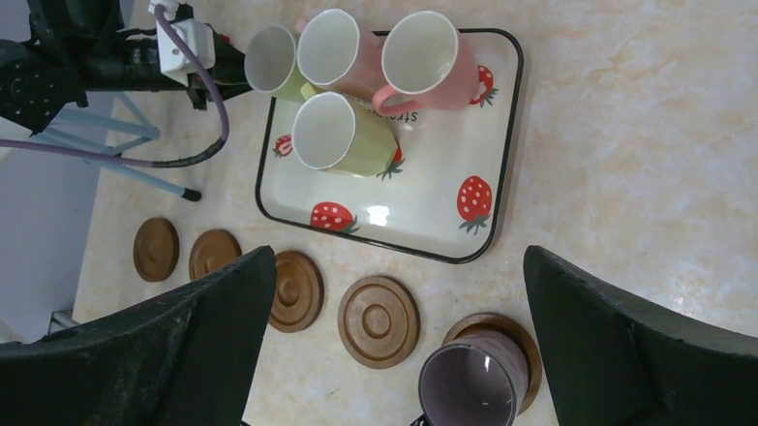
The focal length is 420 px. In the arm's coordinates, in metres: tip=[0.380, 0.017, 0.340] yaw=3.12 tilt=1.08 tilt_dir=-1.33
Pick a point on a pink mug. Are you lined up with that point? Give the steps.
Pink mug: at (429, 57)
Going straight down, the gripper lands at: (536, 257)
Error right in the image: about -0.087 m
Error up in the image: about 0.204 m
Image right, in the arm's axes = (cos(yaw), sin(yaw)) = (cos(3.12), sin(3.12)) = (-1.000, 0.022)
Image up, in the arm's axes = (-sin(yaw), cos(yaw)) = (-0.022, -1.000)
Move = error right * image right + error up * image up = -0.087 * (-1.000, 0.022) + 0.204 * (-0.022, -1.000) = (0.083, -0.206) m
Target = tip + move = (0.380, 0.017) + (0.083, -0.206) = (0.463, -0.189) m
Length of the move = sqrt(0.083^2 + (-0.206)^2) = 0.222 m
Lined up (within 0.02 m)? 0.222 >= 0.02, so no
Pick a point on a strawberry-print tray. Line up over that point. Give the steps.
Strawberry-print tray: at (420, 210)
Going straight down, the gripper lands at: (536, 257)
Error right in the image: about -0.132 m
Error up in the image: about 0.056 m
Image right, in the arm's axes = (cos(yaw), sin(yaw)) = (cos(3.12), sin(3.12)) = (-1.000, 0.022)
Image up, in the arm's axes = (-sin(yaw), cos(yaw)) = (-0.022, -1.000)
Move = error right * image right + error up * image up = -0.132 * (-1.000, 0.022) + 0.056 * (-0.022, -1.000) = (0.131, -0.059) m
Target = tip + move = (0.380, 0.017) + (0.131, -0.059) = (0.511, -0.042) m
Length of the move = sqrt(0.131^2 + (-0.059)^2) = 0.144 m
Lined up before the move (within 0.02 m)? 0.144 >= 0.02, so no
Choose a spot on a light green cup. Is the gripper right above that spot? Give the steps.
Light green cup: at (343, 140)
Going straight down, the gripper lands at: (536, 257)
Error right in the image: about -0.177 m
Error up in the image: about 0.120 m
Image right, in the arm's axes = (cos(yaw), sin(yaw)) = (cos(3.12), sin(3.12)) = (-1.000, 0.022)
Image up, in the arm's axes = (-sin(yaw), cos(yaw)) = (-0.022, -1.000)
Move = error right * image right + error up * image up = -0.177 * (-1.000, 0.022) + 0.120 * (-0.022, -1.000) = (0.174, -0.124) m
Target = tip + move = (0.380, 0.017) + (0.174, -0.124) = (0.554, -0.107) m
Length of the move = sqrt(0.174^2 + (-0.124)^2) = 0.214 m
Lined up (within 0.02 m)? 0.214 >= 0.02, so no
